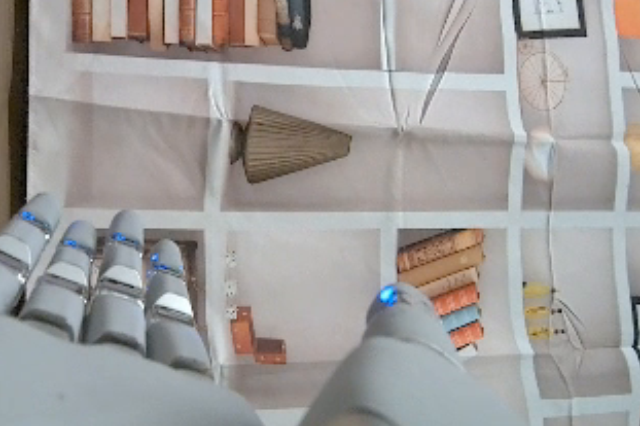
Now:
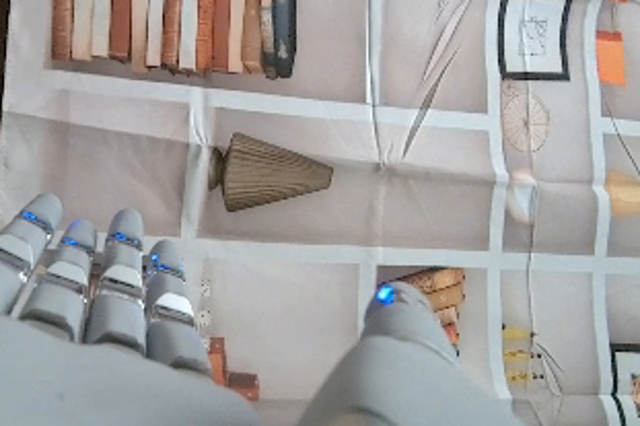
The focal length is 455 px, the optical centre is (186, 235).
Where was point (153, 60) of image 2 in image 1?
[171, 38]
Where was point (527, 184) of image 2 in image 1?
[546, 142]
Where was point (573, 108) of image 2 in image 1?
[591, 63]
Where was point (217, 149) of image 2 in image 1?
[237, 122]
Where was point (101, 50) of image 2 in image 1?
[120, 30]
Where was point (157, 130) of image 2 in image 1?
[177, 107]
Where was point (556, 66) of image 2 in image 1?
[573, 22]
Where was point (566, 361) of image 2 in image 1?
[587, 315]
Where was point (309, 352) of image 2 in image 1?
[333, 317]
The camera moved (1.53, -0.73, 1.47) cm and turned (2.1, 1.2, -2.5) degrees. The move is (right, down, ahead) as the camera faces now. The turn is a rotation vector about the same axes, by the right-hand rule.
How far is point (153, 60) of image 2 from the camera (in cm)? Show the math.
Match in image 1: (171, 38)
Lens distortion: small, but non-square pixels can throw off triangulation
Depth by eye ≈ 46.3 cm
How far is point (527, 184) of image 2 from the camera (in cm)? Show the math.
Match in image 1: (546, 142)
Lens distortion: small, but non-square pixels can throw off triangulation
Depth by eye ≈ 52.7 cm
